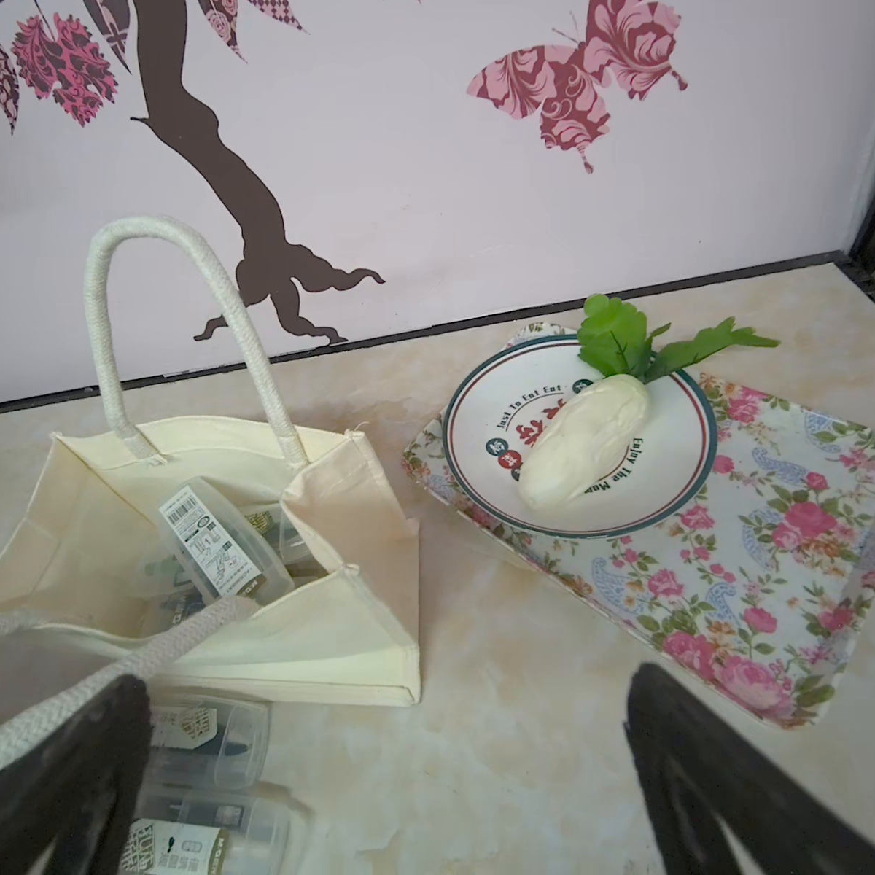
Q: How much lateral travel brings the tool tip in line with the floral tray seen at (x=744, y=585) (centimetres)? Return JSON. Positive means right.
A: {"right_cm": 22}
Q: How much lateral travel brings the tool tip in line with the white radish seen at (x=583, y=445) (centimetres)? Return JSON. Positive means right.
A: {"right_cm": 13}
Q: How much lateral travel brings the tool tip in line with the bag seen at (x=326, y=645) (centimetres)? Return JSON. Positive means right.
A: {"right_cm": -4}
